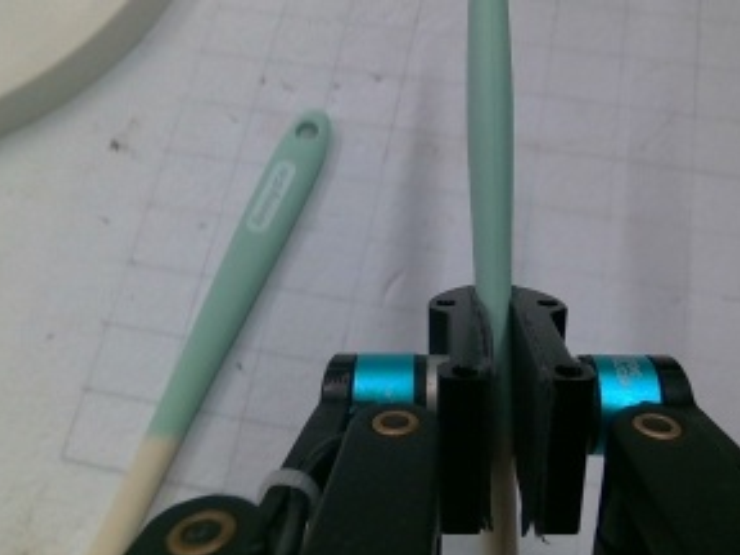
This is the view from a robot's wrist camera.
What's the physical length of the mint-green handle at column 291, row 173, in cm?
10.6 centimetres end to end.
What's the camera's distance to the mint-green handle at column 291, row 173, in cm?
The depth is 16.8 centimetres.
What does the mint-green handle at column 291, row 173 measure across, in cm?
I'd put it at 1.2 centimetres.
